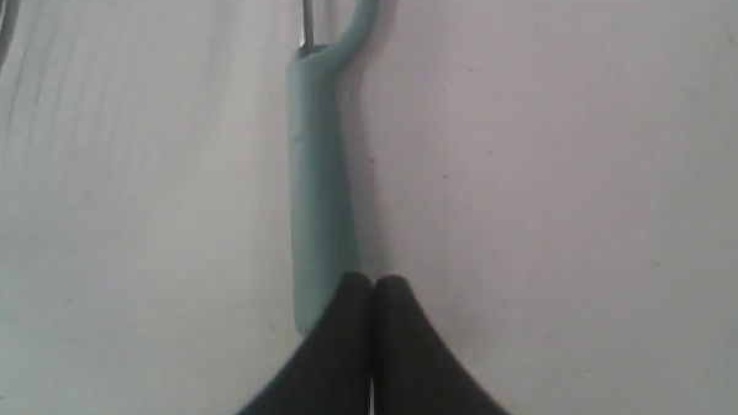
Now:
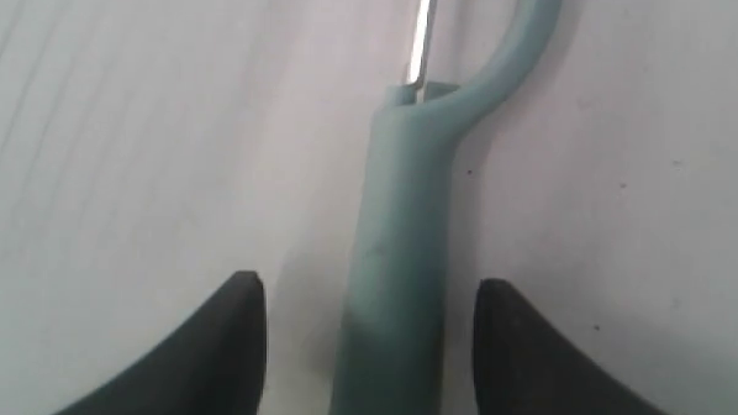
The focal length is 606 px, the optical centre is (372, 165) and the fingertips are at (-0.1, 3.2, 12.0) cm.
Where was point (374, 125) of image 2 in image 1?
[287, 74]
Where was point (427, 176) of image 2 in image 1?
[322, 95]
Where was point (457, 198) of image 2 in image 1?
[347, 111]
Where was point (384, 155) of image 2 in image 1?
[295, 86]
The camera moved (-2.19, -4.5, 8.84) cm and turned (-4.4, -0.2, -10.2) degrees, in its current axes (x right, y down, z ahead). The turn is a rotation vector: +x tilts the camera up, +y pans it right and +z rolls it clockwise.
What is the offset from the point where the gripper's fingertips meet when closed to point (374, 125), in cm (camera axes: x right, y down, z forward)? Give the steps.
Match in image 1: (287, 74)
Lens distortion: small
With the camera's turn undone = (287, 74) rotated by (4.4, 0.2, 10.2) degrees = (310, 12)
Disparity in y = 12 - 125 = -113 px
Pixels from centre = 12 - 165 = -153 px
Depth = (focal length * move down - pixels from centre * move ahead) / disparity = (606 * (-4.5) - (-153) * 8.84) / (-113) = (-2727 - (-1352.52)) / (-113) = -1374.48 / (-113) = 12.2 cm
Right of the camera = (x - centre x) * depth / focal length = (374 - 372) * 12.2 / 606 = 0.0 cm
Down from the camera = (y - centre y) * depth / focal length = (125 - 165) * 12.2 / 606 = -0.8 cm
Offset = (right, down, depth) - fingertips = (0.0, -0.8, 12.2) - (-0.1, 3.2, 12.0) = (0.1, -4.0, 0.2) cm
Between the fingers? no
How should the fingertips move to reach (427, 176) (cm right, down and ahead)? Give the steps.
Match in image 1: (322, 95)
Lens distortion: small
With the camera's turn undone = (322, 95) rotated by (4.4, 0.2, 10.2) degrees = (341, 40)
Disparity in y = 40 - 176 = -136 px
Pixels from centre = 40 - 165 = -125 px
Depth = (focal length * move down - pixels from centre * move ahead) / disparity = (606 * (-4.5) - (-125) * 8.84) / (-136) = (-2727 - (-1105)) / (-136) = -1622 / (-136) = 11.9 cm
Right of the camera = (x - centre x) * depth / focal length = (427 - 372) * 11.9 / 606 = 1.1 cm
Down from the camera = (y - centre y) * depth / focal length = (176 - 165) * 11.9 / 606 = 0.2 cm
Offset = (right, down, depth) - fingertips = (1.1, 0.2, 11.9) - (-0.1, 3.2, 12.0) = (1.2, -3.0, -0.1) cm
Between the fingers? no
